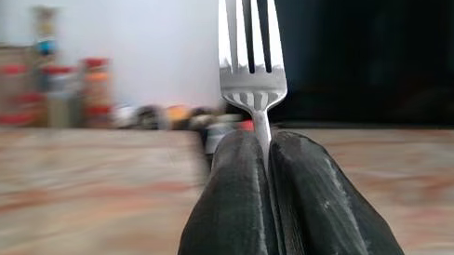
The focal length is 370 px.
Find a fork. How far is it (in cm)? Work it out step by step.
Location: (254, 92)
Endpoints: (221, 83), (285, 75)
Apparent span = sqrt((285 - 221)^2 + (83 - 75)^2) = 64 px
Real span: about 2.2 cm
Depth = focal length * real span / apparent span = 370 * 2.2 / 64 = 12.7 cm
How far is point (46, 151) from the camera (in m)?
0.80
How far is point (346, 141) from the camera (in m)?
0.89
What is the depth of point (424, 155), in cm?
83.3
